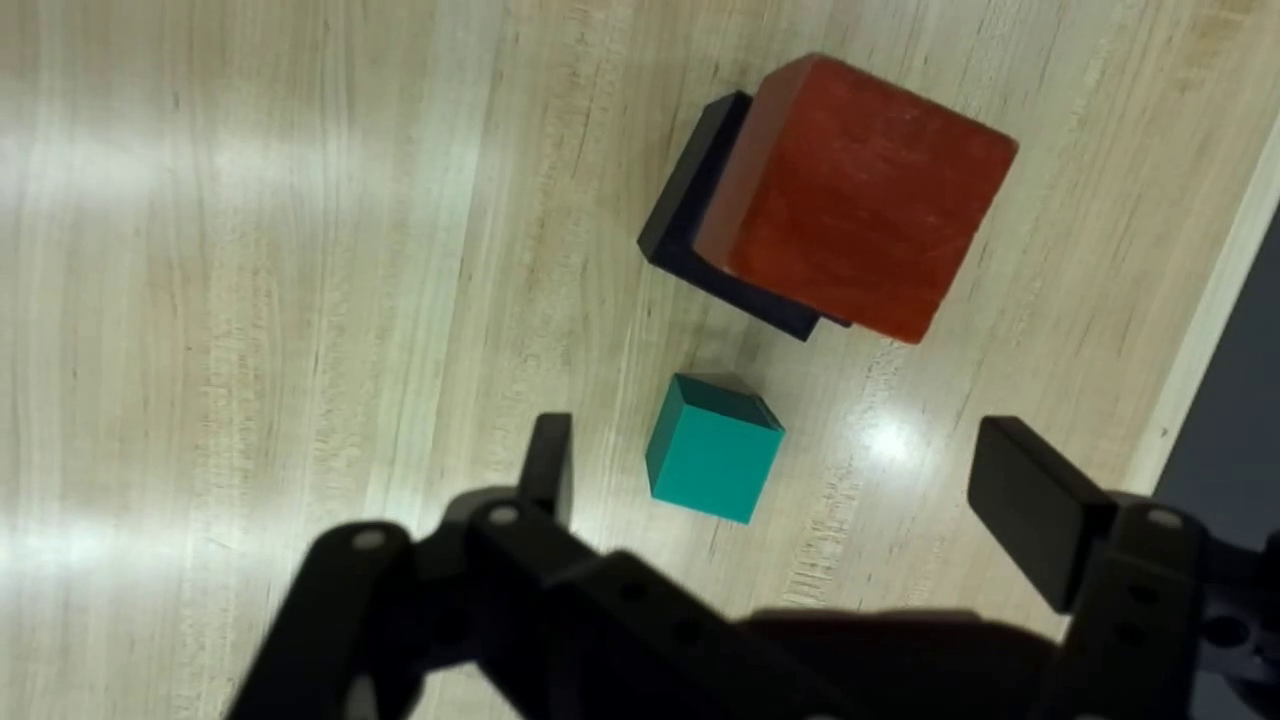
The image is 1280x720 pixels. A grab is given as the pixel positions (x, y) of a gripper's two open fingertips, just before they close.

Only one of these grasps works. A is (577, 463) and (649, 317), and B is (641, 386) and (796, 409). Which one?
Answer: B

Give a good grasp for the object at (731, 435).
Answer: [[685, 526], [749, 351]]

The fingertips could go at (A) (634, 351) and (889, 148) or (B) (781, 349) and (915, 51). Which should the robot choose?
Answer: B

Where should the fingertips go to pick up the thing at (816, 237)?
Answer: [[698, 301], [963, 96]]

